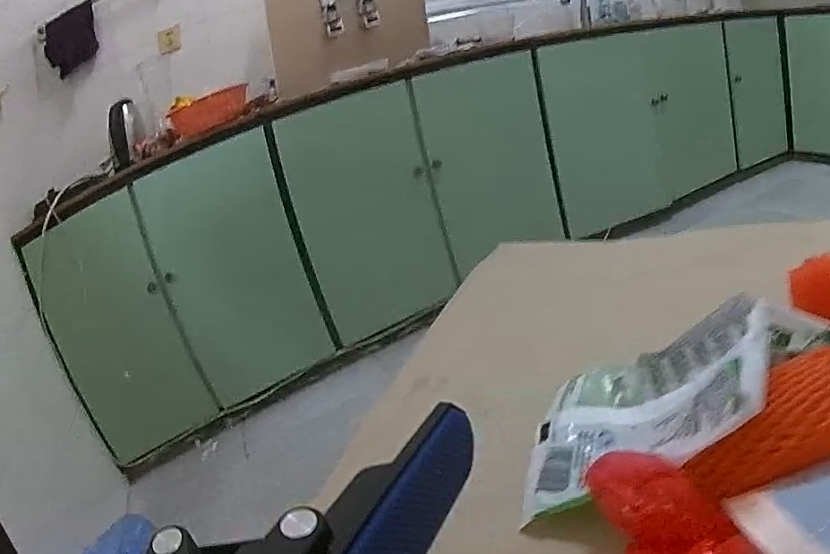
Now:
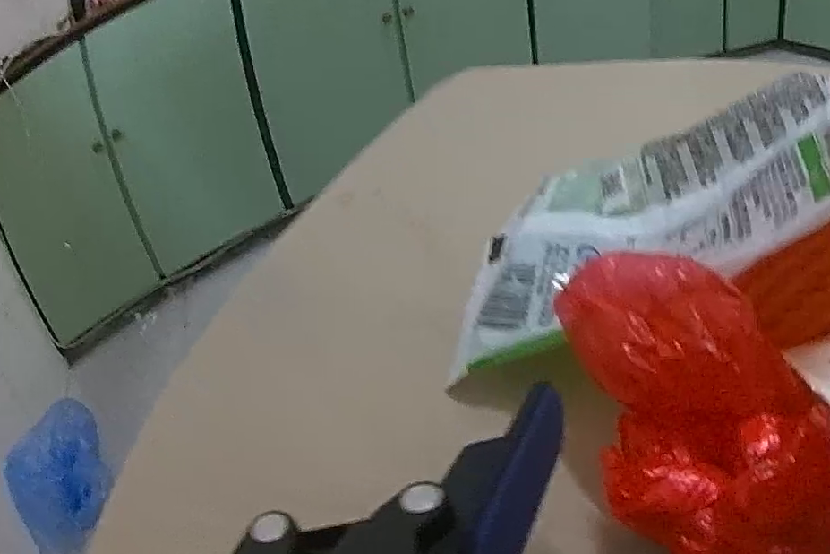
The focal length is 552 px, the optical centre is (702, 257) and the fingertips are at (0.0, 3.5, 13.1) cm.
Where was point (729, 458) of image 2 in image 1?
out of view
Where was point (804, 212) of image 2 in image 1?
[729, 417]
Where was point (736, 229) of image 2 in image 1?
[693, 425]
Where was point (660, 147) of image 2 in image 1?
[650, 359]
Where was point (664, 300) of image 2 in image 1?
[643, 481]
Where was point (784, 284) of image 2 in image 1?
[722, 460]
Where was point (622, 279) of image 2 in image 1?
[619, 469]
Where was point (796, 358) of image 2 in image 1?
[732, 503]
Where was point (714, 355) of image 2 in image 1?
[672, 511]
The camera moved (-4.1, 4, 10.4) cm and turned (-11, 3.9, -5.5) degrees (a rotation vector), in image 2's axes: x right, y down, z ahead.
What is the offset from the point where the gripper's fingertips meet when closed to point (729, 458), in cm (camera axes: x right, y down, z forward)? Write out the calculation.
Match in image 1: out of view, so can't triangulate
Depth ≈ 13.2 cm
Right of the camera ≈ 0.7 cm
Down from the camera ≈ 5.0 cm
From the fingertips = (right, down, depth) − fingertips = (0.7, 5.0, 13.2) − (0.0, 3.5, 13.1) = (0.7, 1.5, 0.1) cm
Between the fingers? maybe
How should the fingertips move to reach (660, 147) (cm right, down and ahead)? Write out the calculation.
Match in image 1: (650, 359)
Lens distortion: small
Corrected for the turn = (650, 359) rotated by (11, -3.9, 5.5) degrees = (608, 245)
Parallax in y = 245 − 147 = 98 px
Pixels from centre = 245 − 257 = -12 px
Depth = (focal length × move down − pixels from centre × move ahead) ÷ parallax = (552 × 4 − (-12) × 10.4) ÷ 98 = (2208 − (-124.8)) ÷ 98 = 2332.8 ÷ 98 = 23.8 cm
Right of the camera = (x − centre x) × depth ÷ focal length = (660 − 702) × 23.8 ÷ 552 = -1.8 cm
Down from the camera = (y − centre y) × depth ÷ focal length = (147 − 257) × 23.8 ÷ 552 = -4.7 cm
From the fingertips = (right, down, depth) − fingertips = (-1.8, -4.7, 23.8) − (0.0, 3.5, 13.1) = (-1.8, -8.2, 10.7) cm
Between the fingers? no
